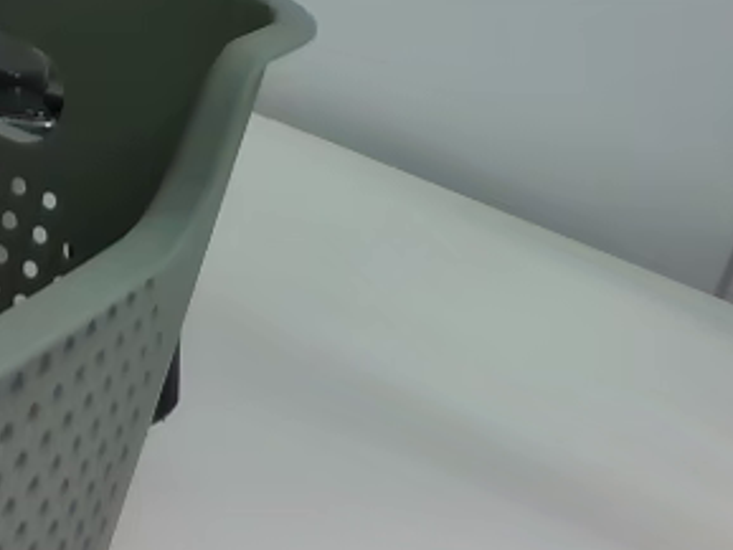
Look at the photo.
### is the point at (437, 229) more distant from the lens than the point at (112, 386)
Yes

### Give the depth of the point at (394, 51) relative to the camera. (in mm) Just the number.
954

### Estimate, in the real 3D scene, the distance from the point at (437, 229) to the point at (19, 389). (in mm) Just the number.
596

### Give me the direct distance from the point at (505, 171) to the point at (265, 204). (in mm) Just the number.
210

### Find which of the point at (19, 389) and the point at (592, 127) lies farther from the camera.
point at (592, 127)

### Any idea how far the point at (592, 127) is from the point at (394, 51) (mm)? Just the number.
130

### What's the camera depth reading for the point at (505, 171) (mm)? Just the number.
955

